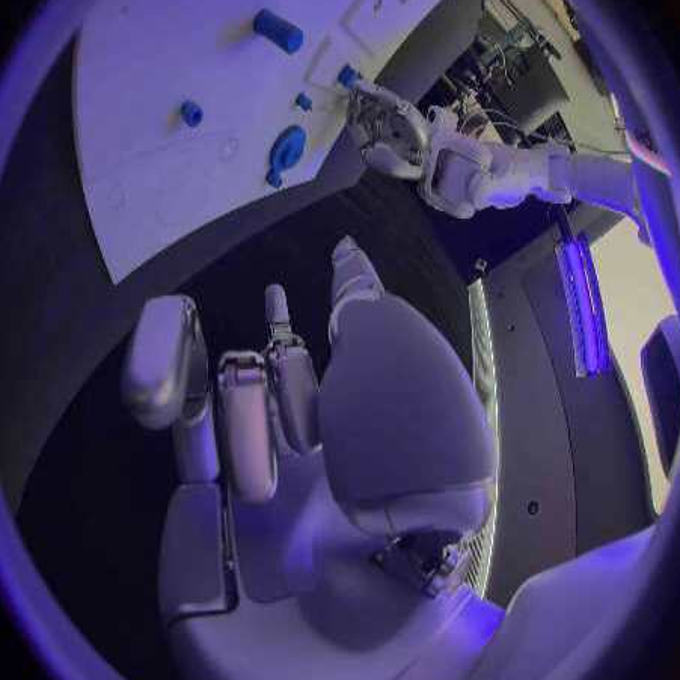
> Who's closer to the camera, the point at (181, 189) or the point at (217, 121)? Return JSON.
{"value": "point at (217, 121)"}
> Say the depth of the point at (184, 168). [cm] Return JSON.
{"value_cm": 12.5}
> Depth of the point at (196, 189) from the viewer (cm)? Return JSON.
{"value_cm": 15.8}
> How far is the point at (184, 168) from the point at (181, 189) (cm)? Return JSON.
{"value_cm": 2.2}
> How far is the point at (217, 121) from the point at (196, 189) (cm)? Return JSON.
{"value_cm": 6.7}
